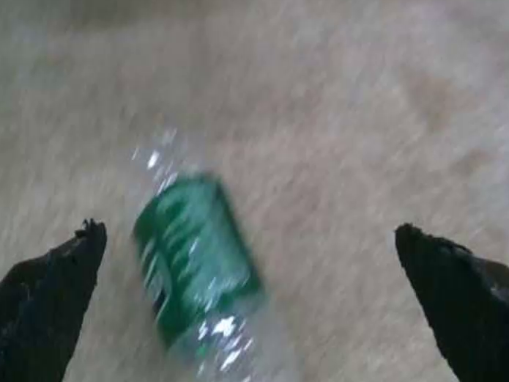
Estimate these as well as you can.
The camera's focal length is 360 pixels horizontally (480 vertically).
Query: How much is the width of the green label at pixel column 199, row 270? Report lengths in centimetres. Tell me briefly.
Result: About 5.0 centimetres, judging by the image.
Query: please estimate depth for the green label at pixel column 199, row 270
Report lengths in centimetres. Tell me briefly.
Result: It's about 16.0 centimetres away.
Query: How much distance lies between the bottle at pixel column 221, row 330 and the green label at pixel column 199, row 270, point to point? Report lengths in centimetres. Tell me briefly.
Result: They're about 2.2 centimetres apart.
